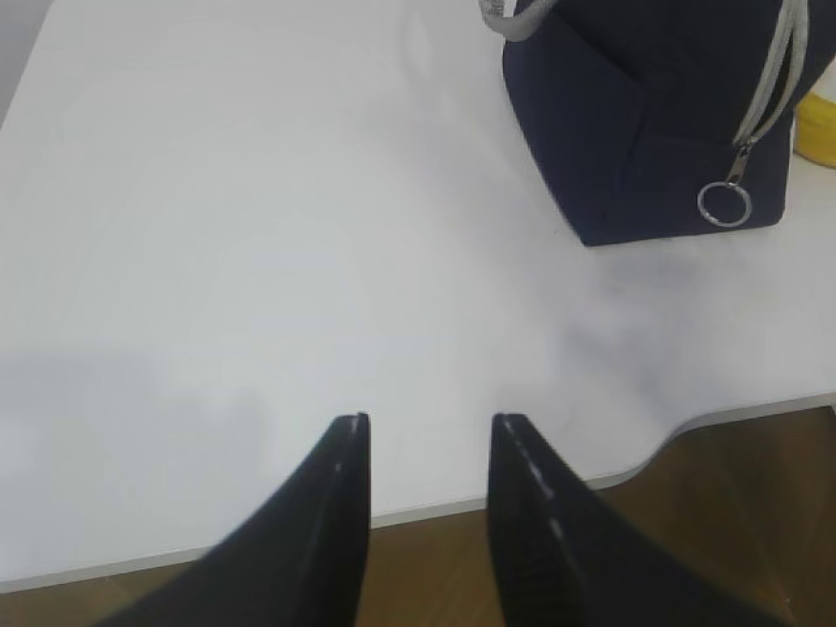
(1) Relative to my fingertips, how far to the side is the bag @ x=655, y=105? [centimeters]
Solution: Right: 12 centimeters.
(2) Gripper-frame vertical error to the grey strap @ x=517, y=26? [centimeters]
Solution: Up: 8 centimeters.
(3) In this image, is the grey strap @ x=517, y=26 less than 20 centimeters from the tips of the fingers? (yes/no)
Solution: No.
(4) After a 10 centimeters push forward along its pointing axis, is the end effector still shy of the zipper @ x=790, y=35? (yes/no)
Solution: Yes.
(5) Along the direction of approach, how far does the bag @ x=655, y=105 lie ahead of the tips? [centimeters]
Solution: 26 centimeters.
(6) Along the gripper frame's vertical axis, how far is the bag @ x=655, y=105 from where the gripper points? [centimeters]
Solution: Up: 4 centimeters.
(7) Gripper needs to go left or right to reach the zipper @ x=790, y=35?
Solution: Right.
